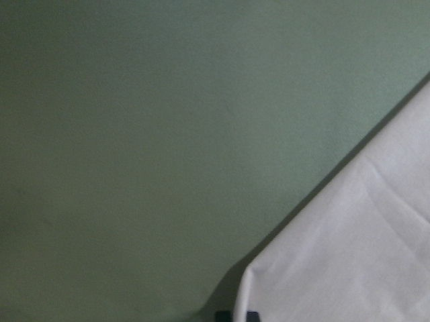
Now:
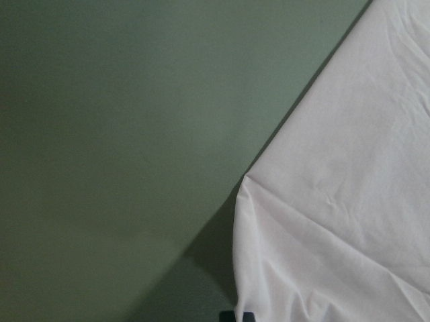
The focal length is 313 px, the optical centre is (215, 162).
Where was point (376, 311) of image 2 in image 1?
out of view
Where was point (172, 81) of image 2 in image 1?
[275, 20]
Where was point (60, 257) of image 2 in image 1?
[104, 214]
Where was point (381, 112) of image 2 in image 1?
out of view
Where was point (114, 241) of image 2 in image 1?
[172, 207]
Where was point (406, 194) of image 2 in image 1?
out of view
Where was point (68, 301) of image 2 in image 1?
[104, 271]
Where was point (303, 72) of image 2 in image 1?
out of view
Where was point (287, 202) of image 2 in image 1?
[401, 198]
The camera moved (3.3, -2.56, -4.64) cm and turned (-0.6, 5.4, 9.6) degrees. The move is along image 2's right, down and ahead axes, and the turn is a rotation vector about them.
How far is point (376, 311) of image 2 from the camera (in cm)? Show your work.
Match in image 1: out of view, so can't triangulate
Depth ≈ 21.9 cm
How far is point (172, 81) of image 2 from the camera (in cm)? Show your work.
Match in image 1: (275, 20)
Lens distortion: small
Corrected for the turn = (275, 20) rotated by (0.6, -5.4, -9.6) degrees = (221, 12)
Disparity in y = 12 - 81 = -69 px
Pixels from centre = 12 - 162 = -150 px
Depth = (focal length · move down - pixels from centre · move ahead) / disparity = (313 · (-2.56) - (-150) · (-4.64)) / (-69) = (-801.28 - 696) / (-69) = -1497.28 / (-69) = 21.7 cm
